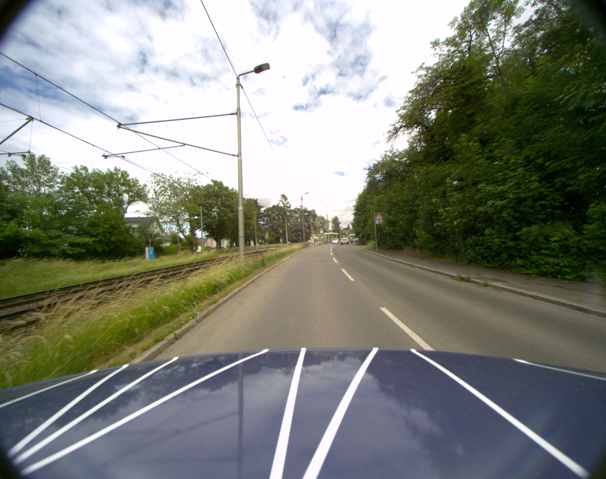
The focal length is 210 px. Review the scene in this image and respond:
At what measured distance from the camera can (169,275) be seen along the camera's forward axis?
44.4 feet

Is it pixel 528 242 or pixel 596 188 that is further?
pixel 528 242

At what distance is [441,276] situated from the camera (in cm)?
843

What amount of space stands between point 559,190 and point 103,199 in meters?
52.7

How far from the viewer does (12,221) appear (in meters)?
25.1

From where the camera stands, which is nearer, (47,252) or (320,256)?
(320,256)

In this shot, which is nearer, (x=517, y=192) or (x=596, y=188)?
(x=596, y=188)

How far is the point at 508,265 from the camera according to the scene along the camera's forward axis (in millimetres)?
7431

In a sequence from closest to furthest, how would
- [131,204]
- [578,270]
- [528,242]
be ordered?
[578,270] → [528,242] → [131,204]

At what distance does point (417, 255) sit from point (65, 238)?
126 feet

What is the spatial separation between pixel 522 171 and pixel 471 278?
392 cm

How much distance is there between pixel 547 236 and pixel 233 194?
4219 centimetres

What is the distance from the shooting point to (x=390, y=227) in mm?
18399

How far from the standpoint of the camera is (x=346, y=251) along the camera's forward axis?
81.1 ft

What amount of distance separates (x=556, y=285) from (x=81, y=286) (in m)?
20.9

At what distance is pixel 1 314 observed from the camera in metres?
6.97

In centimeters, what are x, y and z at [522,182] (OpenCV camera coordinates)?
(701, -190, 683)

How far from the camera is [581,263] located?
5668 mm

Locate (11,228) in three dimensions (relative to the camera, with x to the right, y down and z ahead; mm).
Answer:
(-30559, -1437, 22192)

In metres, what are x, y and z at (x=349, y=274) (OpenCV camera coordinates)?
(2.03, 1.46, 9.61)

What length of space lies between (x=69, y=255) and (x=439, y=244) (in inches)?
1609

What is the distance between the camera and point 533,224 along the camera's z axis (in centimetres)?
660

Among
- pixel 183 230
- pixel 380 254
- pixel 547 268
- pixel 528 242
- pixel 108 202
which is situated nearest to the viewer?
pixel 547 268
